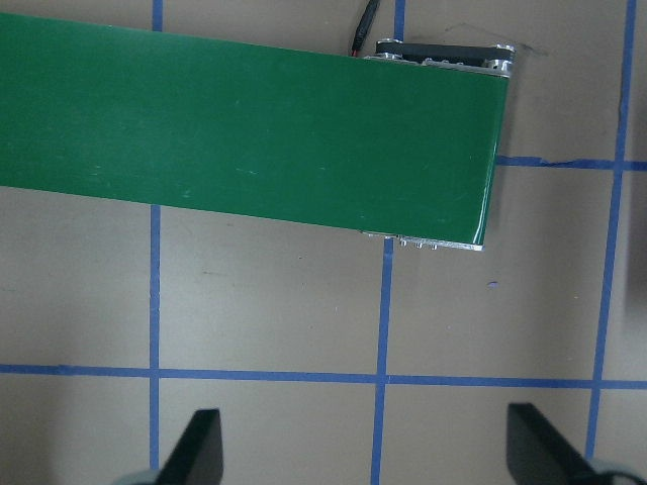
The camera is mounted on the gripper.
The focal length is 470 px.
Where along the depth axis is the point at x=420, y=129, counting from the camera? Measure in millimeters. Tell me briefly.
From the viewpoint of this photo, the point at x=420, y=129 is 416 mm away.

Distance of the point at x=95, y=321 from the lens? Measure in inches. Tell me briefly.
From the lens, the point at x=95, y=321 is about 20 in away.

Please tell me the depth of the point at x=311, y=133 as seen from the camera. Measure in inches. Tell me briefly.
The estimated depth of the point at x=311, y=133 from the camera is 16 in.

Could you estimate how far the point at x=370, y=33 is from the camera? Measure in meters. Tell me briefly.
The point at x=370, y=33 is at a depth of 0.47 m.

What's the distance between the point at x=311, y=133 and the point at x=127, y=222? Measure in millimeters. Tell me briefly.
Between the point at x=311, y=133 and the point at x=127, y=222, the distance is 221 mm.

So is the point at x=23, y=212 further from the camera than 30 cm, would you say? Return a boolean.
True

